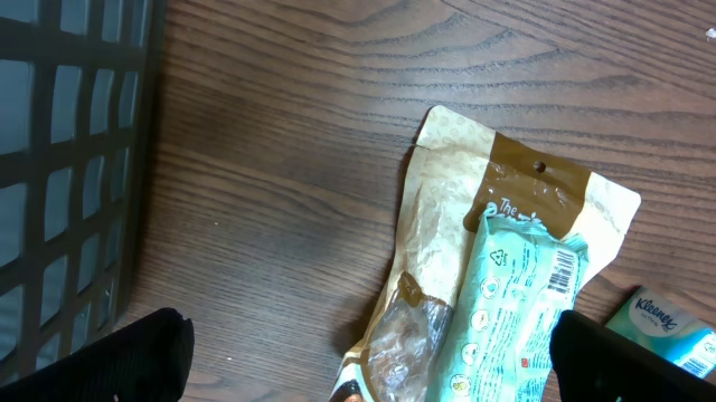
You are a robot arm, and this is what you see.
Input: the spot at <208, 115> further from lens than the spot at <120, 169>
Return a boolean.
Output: true
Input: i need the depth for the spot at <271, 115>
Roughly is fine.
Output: 220 millimetres
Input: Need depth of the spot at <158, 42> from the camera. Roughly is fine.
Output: 201 millimetres
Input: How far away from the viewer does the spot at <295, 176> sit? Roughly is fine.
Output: 230 millimetres
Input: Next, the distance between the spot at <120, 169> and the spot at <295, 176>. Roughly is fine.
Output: 94 millimetres
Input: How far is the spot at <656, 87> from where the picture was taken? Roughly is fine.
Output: 220 millimetres
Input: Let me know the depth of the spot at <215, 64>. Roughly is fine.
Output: 211 millimetres
